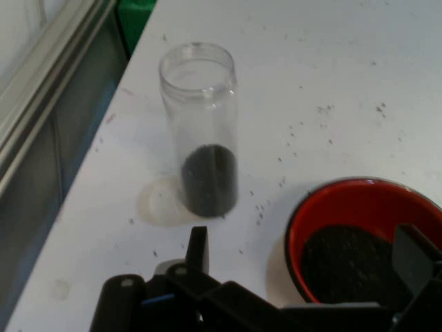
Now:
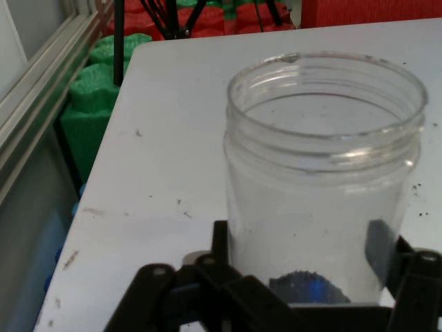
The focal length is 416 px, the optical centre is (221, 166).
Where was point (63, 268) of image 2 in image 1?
[106, 122]
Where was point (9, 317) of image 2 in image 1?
[75, 150]
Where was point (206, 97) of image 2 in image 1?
[220, 13]
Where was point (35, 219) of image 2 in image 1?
[96, 84]
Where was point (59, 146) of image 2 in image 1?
[116, 26]
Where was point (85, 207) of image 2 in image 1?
[123, 88]
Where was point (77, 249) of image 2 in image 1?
[114, 113]
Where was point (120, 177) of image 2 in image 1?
[147, 70]
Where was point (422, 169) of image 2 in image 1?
[342, 95]
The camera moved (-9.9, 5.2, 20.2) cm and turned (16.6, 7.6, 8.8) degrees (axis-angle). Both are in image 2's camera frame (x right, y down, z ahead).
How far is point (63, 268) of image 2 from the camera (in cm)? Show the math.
Same point in image 1: (106, 122)
Lens distortion: small
With the camera's turn undone = (106, 122) rotated by (-16.6, -7.6, -8.8) degrees = (45, 268)
Shift in x = 45 − 63 = -18 px
Pixels from centre = 45 − 221 = -176 px
Depth = (focal length × move right − pixels from centre × move ahead) ÷ shift = (416 × (-9.9) − (-176) × 20.2) ÷ (-18) = (-4118.4 − (-3555.2)) ÷ (-18) = -563.2 ÷ (-18) = 31.3 cm
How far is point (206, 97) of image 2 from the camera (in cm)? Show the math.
Same point in image 1: (220, 13)
Lens distortion: small
With the camera's turn undone = (220, 13) rotated by (-16.6, -7.6, -8.8) degrees = (153, 145)
Shift in x = 153 − 206 = -53 px
Pixels from centre = 153 − 221 = -68 px
Depth = (focal length × move right − pixels from centre × move ahead) ÷ shift = (416 × (-9.9) − (-68) × 20.2) ÷ (-53) = (-4118.4 − (-1373.6)) ÷ (-53) = -2744.8 ÷ (-53) = 51.8 cm
